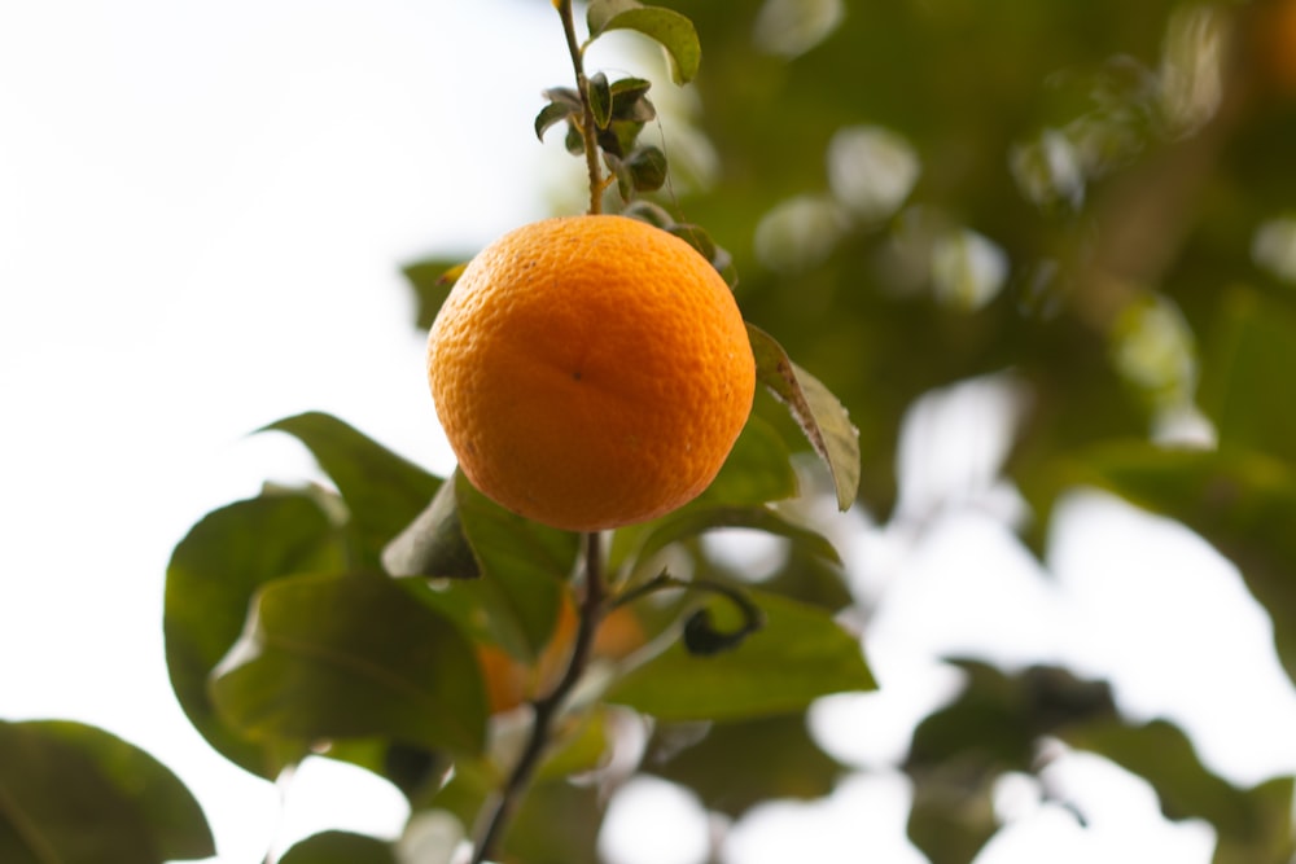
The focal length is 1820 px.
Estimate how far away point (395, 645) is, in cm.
45.7
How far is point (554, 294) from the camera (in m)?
0.352
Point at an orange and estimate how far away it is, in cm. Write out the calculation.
Location: (591, 371)
Edges: (428, 345), (752, 397)
Span in pixels = √((752 - 428)² + (397 - 345)²) = 328 px
Real span ≈ 6.4 cm
Depth = focal length · real span / span in pixels = 1820 · 6.4 / 328 = 35.5 cm
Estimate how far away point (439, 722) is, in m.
0.473
